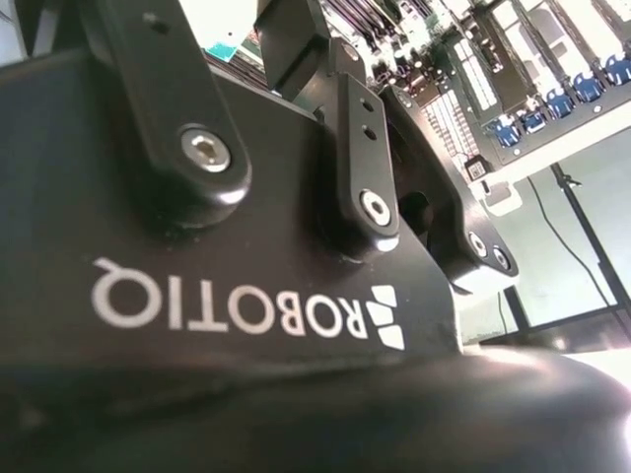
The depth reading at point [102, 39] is 7 cm.
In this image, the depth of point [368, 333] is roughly 8 cm.
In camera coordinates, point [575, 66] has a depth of 32 cm.
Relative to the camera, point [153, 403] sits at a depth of 5 cm.
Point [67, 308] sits 5 cm from the camera.
